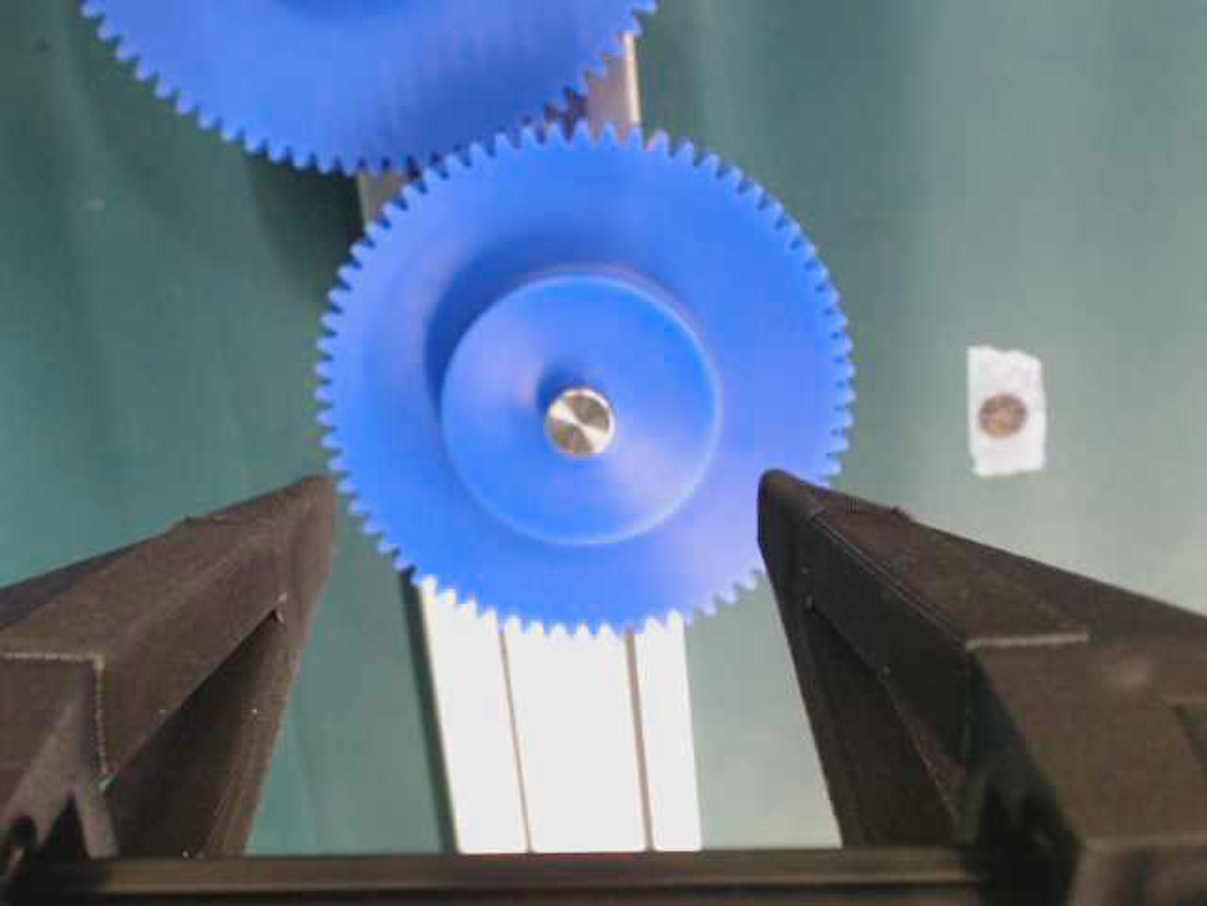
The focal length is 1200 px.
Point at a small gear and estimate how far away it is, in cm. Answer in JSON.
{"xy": [585, 376], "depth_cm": 16.1}
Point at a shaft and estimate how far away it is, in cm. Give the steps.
Pixel: (578, 421)
Endpoints: (579, 385), (579, 457)
Size in the image = 457 - 385 = 72 px
Actual size ≈ 1.0 cm
Distance from the camera = focal length * actual size / size in the image = 1200 * 1.0 / 72 = 16.7 cm
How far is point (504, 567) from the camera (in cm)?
17.4
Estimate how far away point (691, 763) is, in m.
0.33
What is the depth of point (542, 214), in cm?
16.5
